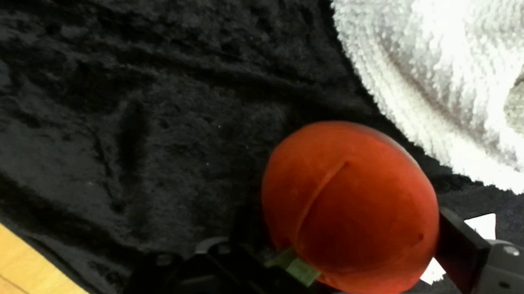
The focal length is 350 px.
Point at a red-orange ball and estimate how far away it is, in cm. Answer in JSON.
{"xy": [351, 208], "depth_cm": 13.1}
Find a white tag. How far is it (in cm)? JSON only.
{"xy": [481, 223], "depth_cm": 20.4}
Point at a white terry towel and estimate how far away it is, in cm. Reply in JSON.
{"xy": [465, 62], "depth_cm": 11.7}
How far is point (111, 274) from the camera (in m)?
0.197
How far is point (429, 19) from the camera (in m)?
0.114
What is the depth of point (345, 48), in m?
0.142
